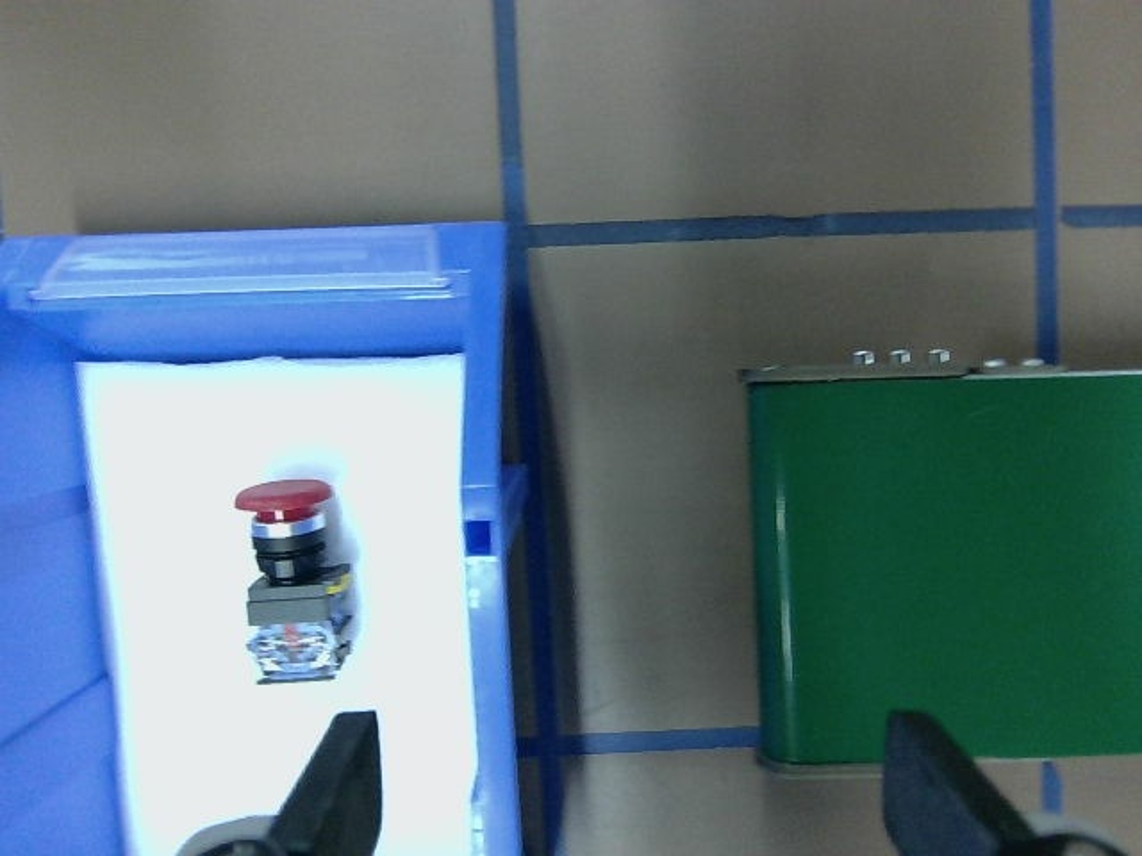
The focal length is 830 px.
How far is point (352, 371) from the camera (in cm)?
35.0
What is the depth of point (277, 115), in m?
0.371
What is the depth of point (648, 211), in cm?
37.4
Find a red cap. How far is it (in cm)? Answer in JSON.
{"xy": [288, 500], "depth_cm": 32.0}
